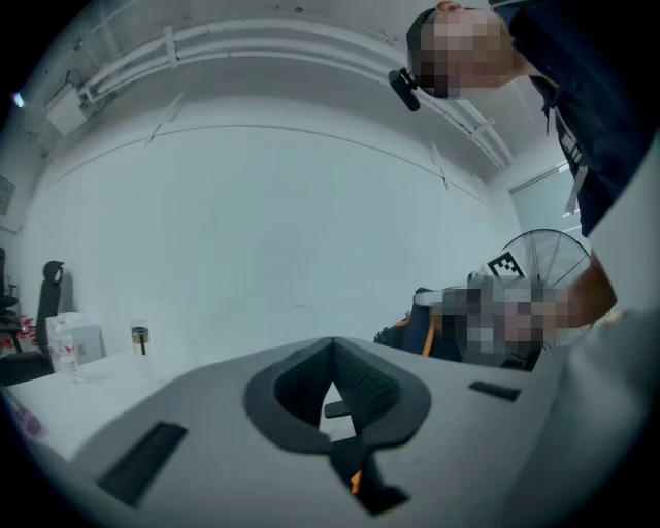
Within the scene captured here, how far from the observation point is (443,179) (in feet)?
3.878

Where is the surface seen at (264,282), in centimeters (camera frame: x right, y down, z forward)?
(-29.0, 8.6, 66.0)

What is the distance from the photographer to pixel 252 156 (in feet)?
2.402

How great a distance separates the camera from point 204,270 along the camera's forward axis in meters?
0.592

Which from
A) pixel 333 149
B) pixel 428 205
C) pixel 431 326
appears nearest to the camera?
pixel 431 326

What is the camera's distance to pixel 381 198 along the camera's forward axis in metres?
0.908

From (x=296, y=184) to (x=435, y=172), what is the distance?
1291 millimetres

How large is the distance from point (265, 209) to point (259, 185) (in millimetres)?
154

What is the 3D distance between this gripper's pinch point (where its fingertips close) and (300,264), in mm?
624

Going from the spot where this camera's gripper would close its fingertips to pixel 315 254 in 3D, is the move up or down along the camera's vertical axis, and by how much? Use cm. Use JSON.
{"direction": "up", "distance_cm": 9.4}

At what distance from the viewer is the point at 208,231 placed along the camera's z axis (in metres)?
0.621

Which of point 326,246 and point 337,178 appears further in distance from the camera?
point 337,178

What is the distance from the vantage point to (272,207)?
72.1 centimetres

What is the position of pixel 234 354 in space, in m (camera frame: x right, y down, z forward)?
(-0.422, 0.408, 0.569)

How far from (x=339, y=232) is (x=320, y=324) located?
46.5cm

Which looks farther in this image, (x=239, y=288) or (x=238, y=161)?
(x=238, y=161)

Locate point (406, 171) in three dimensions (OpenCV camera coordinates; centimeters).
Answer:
(59.8, -70.7, 103.3)

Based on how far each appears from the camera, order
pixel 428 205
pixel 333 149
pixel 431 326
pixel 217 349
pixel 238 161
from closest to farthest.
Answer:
pixel 431 326 → pixel 217 349 → pixel 238 161 → pixel 333 149 → pixel 428 205

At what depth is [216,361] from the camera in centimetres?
53.8

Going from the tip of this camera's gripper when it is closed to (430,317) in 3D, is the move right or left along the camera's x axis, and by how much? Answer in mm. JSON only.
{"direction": "right", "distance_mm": 170}

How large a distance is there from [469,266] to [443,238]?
40.5cm

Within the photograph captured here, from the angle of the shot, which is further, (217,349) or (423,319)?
(217,349)

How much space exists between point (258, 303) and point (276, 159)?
0.784 m

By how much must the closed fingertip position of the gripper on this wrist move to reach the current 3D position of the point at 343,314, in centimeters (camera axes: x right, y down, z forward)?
(6.1, 19.6, 62.1)

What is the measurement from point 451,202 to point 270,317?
1639mm

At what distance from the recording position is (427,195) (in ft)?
3.440

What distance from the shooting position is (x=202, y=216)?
0.620 meters
